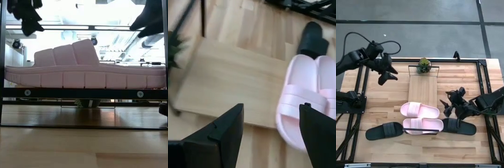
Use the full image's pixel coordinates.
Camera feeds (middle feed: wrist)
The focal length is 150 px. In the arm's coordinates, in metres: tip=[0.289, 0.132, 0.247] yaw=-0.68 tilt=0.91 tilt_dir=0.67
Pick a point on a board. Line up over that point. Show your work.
Board: at (226, 88)
Going straight down, the gripper lands at: (232, 152)
Offset right in the image: about -0.030 m
Offset up in the image: about 0.130 m
Image right, in the arm's axes = (cos(yaw), sin(yaw)) = (cos(-0.68), sin(-0.68)) = (0.778, -0.629)
Image up, in the arm's axes = (-sin(yaw), cos(yaw)) = (0.629, 0.778)
Move = offset right * image right + offset up * image up = -0.030 * (0.778, -0.629) + 0.130 * (0.629, 0.778) = (0.058, 0.120) m
New position = tip + move = (0.289, 0.132) + (0.058, 0.120) = (0.347, 0.252) m
Distance to move = sqrt(0.058^2 + 0.120^2) = 0.133 m
Lined up already (within 0.02 m)? 0.133 >= 0.02, so no
